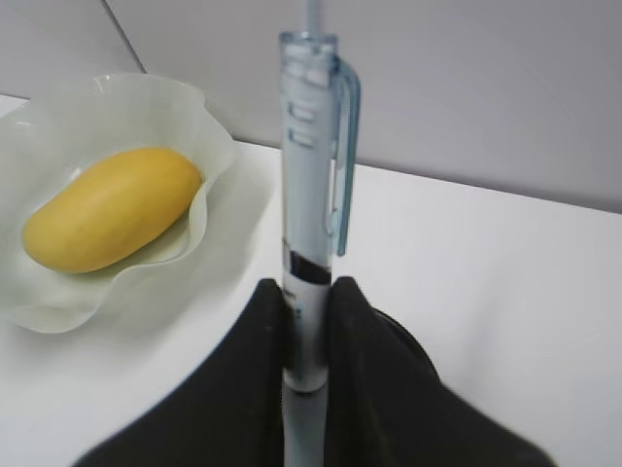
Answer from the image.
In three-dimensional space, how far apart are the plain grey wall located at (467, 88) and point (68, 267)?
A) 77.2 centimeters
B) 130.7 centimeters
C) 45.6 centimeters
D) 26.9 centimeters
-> D
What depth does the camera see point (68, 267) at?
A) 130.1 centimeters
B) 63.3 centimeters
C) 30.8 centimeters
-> C
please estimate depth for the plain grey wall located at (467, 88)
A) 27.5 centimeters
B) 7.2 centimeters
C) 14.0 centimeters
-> A
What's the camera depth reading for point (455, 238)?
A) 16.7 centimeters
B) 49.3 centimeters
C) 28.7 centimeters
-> C
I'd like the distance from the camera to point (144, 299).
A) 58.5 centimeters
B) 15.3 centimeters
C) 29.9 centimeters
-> C
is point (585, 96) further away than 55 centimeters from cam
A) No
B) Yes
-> A
